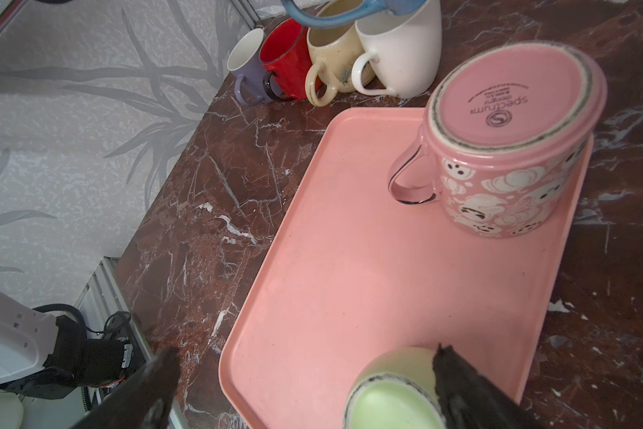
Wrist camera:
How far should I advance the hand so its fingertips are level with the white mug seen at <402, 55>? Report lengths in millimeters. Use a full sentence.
The forward distance from the fingertips along the gripper's pointing direction to the white mug seen at <402, 55> is 244 mm.

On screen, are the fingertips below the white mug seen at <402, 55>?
Yes.

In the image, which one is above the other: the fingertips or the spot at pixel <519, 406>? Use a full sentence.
In the image, the fingertips are above the spot at pixel <519, 406>.

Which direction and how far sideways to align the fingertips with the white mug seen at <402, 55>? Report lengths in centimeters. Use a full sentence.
The side offset from the fingertips to the white mug seen at <402, 55> works out to 10.7 cm to the right.

